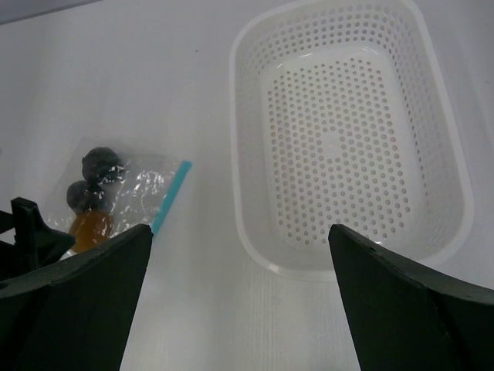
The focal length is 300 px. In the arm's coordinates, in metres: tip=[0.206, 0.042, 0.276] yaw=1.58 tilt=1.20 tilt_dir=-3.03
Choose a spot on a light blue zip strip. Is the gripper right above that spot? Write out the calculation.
Light blue zip strip: pixel (186, 165)
Spot straight below the gripper: (289, 261)
Offset right in the image ≈ -0.162 m
Offset up in the image ≈ 0.153 m
Image right, in the arm's axes = (cos(yaw), sin(yaw)) = (cos(1.58), sin(1.58)) = (-0.009, 1.000)
Image up, in the arm's axes = (-sin(yaw), cos(yaw)) = (-1.000, -0.009)
Move = offset right · image right + offset up · image up = -0.162 · (-0.009, 1.000) + 0.153 · (-1.000, -0.009) = (-0.152, -0.163) m
New position = tip + move = (0.206, 0.042) + (-0.152, -0.163) = (0.054, -0.121) m
Length of the move = √((-0.152)² + (-0.163)²) = 0.223 m
Lined up (within 0.02 m)? 0.223 ≥ 0.02, so no
